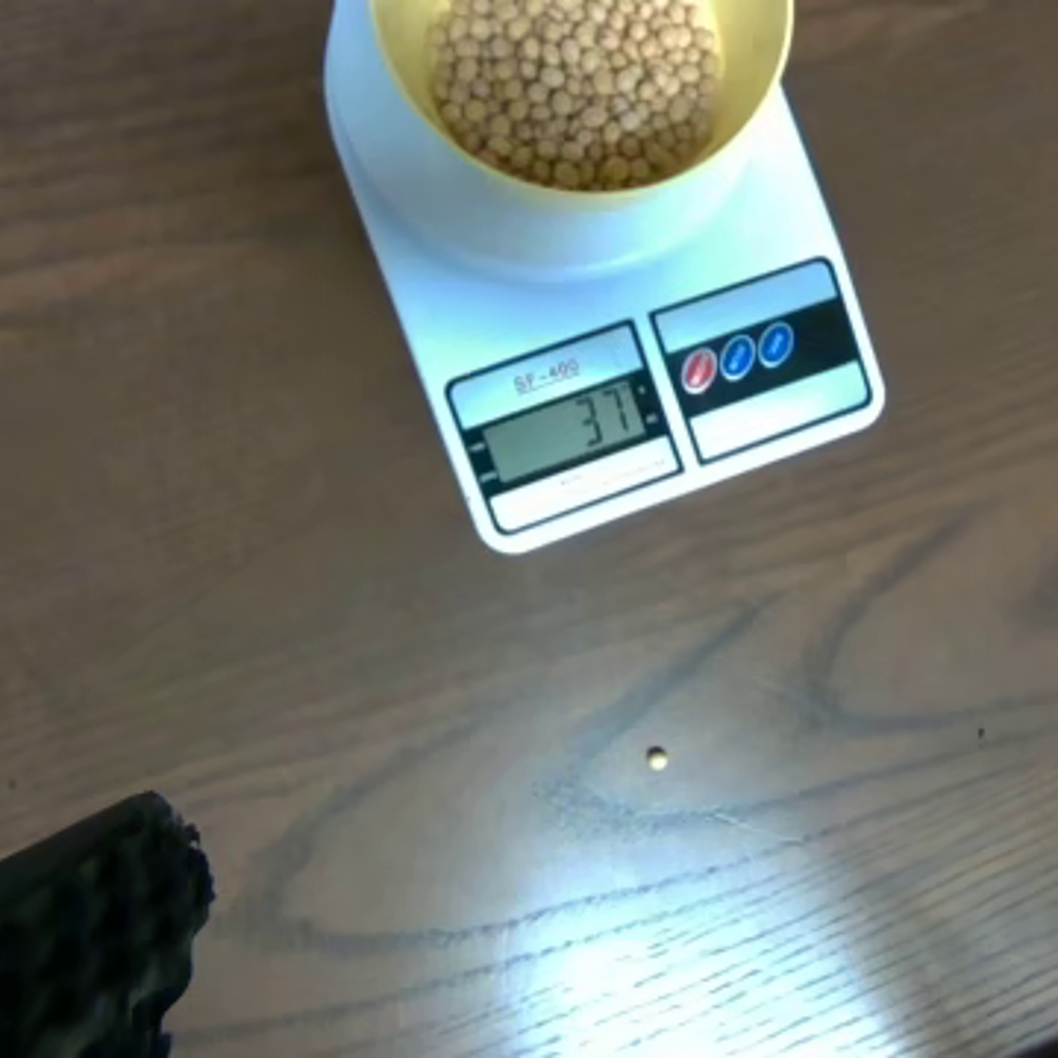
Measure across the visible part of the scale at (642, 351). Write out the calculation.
Actual size ≈ 15.0 cm
Opposite edges: (391, 291), (800, 145)
Size in the image = √((800 − 391)² + (291 − 145)²) = 434 px
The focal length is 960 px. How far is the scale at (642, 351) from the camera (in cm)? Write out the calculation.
Depth = focal length × actual size / size in the image = 960 × 15.0 / 434 = 33.2 cm
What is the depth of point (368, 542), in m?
0.335
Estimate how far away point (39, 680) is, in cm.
32.0
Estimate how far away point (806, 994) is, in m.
0.347
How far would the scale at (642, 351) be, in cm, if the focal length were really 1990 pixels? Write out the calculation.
Depth = focal length × actual size / size in the image = 1990 × 15.0 / 434 = 68.8 cm
